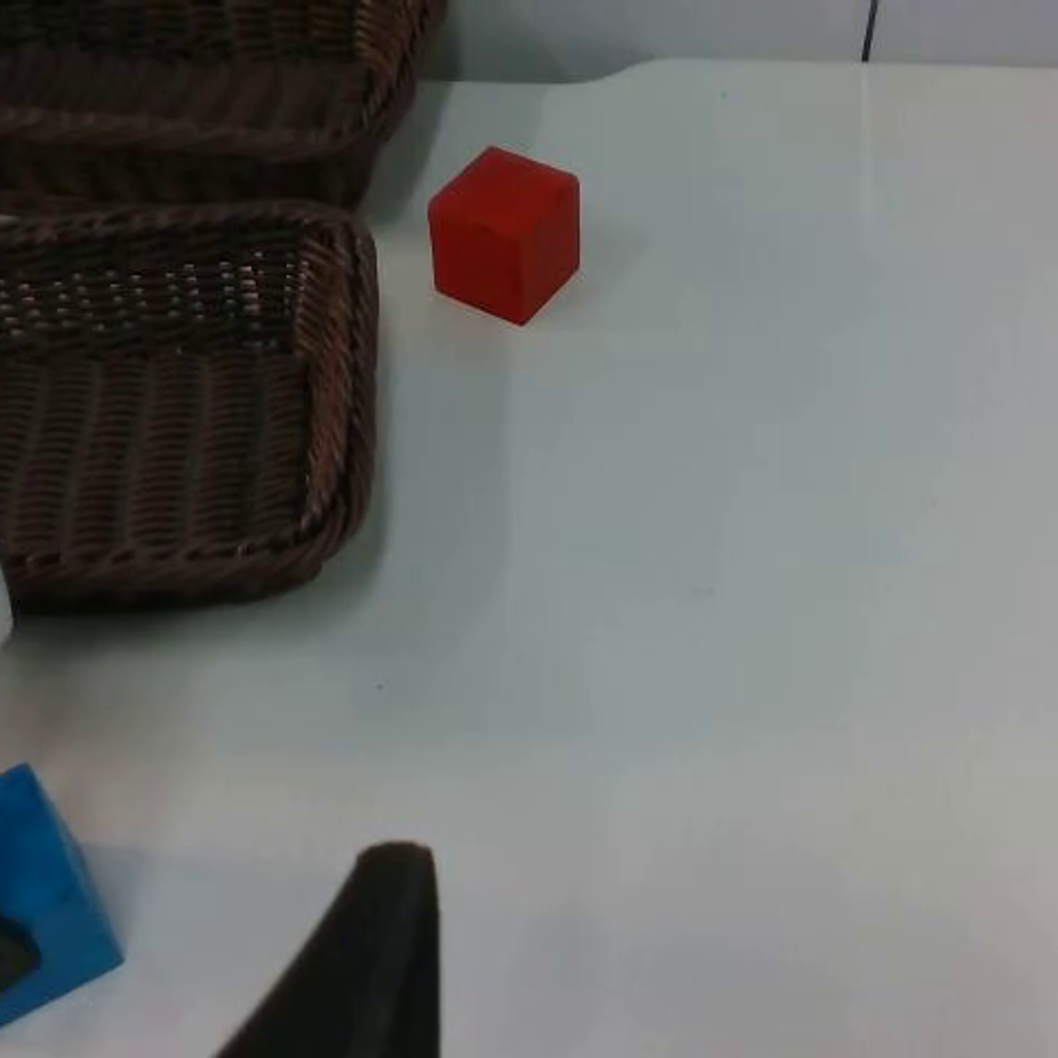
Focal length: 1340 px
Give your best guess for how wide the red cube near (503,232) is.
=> 2.9 in.
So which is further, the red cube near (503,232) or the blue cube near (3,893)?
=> The red cube.
